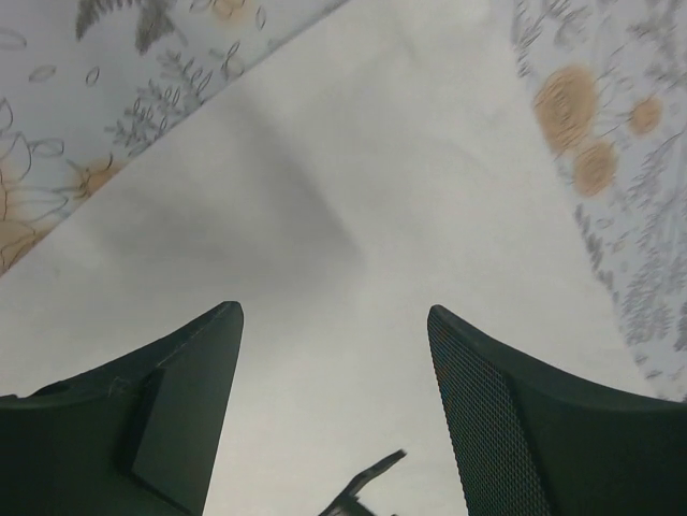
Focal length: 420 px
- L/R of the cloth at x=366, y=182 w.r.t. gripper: right
